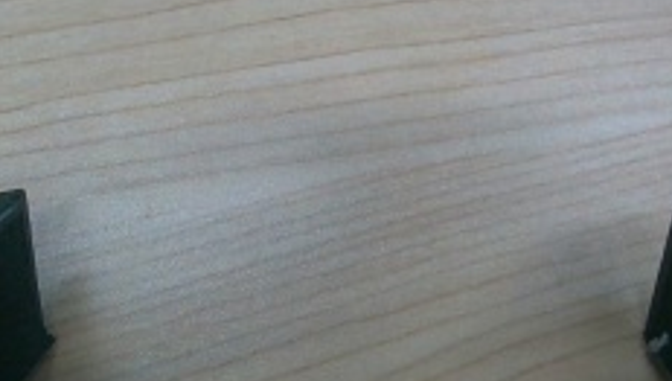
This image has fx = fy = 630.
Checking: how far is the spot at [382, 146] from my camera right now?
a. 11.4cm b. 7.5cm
a.
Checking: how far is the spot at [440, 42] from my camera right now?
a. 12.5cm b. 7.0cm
a.
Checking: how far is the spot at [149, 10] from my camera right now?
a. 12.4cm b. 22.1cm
a.
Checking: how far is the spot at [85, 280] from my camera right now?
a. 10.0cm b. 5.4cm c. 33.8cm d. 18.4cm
a.
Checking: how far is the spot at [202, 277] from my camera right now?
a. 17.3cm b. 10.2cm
b.
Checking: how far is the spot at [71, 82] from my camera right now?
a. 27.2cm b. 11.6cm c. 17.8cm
b.
